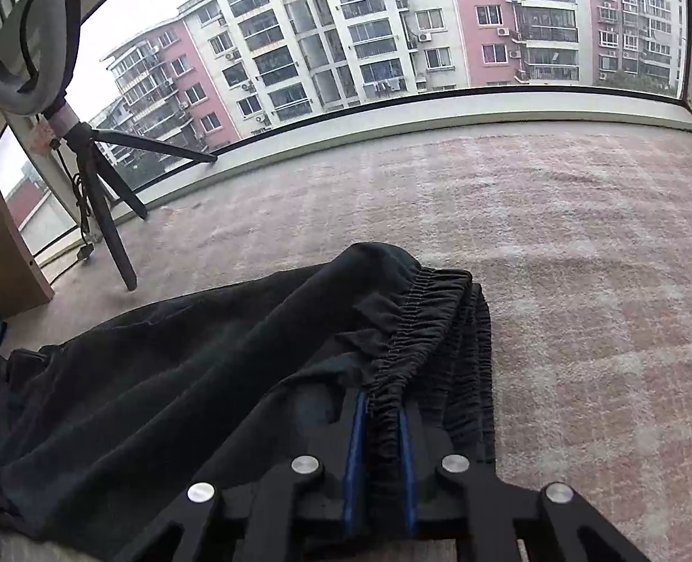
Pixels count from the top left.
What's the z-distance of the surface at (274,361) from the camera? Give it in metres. Approximately 0.150 metres.
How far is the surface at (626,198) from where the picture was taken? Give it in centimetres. The surface at (626,198) sits about 18.1 centimetres away.
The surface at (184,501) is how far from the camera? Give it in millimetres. Maybe 59 millimetres.
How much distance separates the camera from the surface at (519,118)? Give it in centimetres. I'd say 27.8 centimetres.
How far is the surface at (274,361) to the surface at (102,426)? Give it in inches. I get 5.4 inches.
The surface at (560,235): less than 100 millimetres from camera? no
